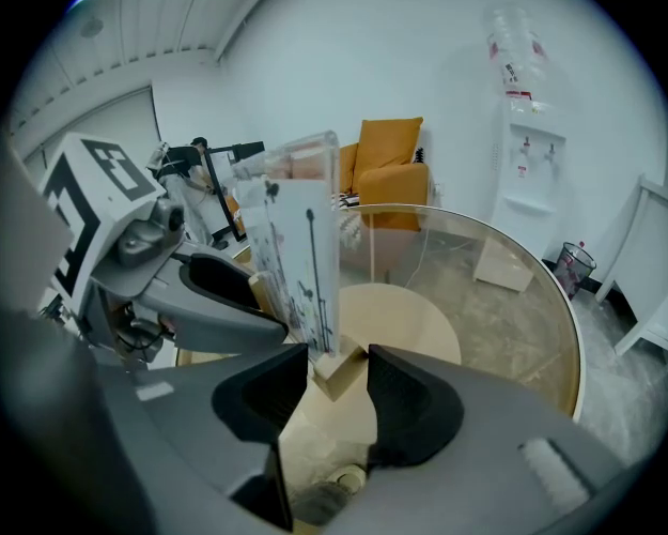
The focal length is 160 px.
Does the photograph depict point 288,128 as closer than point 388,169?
No

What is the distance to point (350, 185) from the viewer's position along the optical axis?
0.92 metres

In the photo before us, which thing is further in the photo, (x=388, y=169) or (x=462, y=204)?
(x=462, y=204)

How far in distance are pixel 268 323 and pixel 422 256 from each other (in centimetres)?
45.9

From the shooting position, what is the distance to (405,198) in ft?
1.94

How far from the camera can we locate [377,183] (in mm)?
434

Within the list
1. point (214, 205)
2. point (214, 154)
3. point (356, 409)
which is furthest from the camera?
point (214, 205)

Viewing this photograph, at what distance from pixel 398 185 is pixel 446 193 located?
1.664ft

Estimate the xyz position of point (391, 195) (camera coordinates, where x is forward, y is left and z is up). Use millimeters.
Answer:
(489, -190, 239)

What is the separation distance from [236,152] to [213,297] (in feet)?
6.59

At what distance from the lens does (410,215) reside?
1.333 ft

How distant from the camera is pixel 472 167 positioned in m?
0.59

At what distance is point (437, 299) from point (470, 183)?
2.391 ft

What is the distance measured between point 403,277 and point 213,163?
6.166 feet

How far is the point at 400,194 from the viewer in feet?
1.77

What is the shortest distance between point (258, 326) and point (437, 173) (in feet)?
3.48

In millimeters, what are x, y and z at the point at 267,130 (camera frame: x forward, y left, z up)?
(1332, 709, 1450)

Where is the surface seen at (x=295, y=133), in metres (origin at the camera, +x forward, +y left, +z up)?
(1.169, 0.347, 1.189)

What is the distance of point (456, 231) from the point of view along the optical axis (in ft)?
1.09

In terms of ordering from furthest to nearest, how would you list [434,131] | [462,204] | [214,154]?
1. [214,154]
2. [462,204]
3. [434,131]

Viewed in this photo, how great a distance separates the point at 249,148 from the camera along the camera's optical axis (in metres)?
1.43

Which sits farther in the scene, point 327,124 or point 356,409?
point 327,124

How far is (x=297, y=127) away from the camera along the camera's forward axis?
3.691 ft
